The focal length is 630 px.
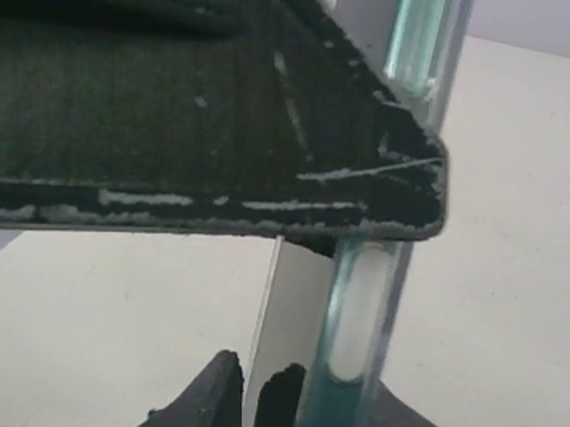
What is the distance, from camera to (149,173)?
0.218ft

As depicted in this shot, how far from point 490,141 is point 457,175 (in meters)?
0.055

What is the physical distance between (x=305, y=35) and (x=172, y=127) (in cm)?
2.0

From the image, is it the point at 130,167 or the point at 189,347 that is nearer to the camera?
the point at 130,167

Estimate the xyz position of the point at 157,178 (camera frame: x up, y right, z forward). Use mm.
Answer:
(4, -13, 67)

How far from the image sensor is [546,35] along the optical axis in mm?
673

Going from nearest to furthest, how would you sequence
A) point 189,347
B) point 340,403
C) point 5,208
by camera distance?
point 5,208, point 340,403, point 189,347

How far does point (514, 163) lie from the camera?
1.862 feet

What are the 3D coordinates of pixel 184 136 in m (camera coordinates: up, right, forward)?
(0.008, -0.011, 0.069)

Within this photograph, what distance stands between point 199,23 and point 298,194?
0.022 meters

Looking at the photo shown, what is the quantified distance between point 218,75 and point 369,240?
1.15 inches

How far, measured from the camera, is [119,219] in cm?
6.4

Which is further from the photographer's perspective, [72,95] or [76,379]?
[76,379]

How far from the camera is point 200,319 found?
510mm

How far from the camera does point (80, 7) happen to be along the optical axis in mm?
67

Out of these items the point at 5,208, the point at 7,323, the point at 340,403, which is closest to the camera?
the point at 5,208

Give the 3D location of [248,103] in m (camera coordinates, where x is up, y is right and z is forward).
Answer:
(0.012, -0.004, 0.073)

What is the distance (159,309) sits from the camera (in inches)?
20.77

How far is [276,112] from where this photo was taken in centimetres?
7.5

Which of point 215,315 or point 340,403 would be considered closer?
point 340,403

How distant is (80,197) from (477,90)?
0.649 metres

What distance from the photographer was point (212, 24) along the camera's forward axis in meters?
0.072

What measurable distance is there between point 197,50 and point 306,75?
13 mm
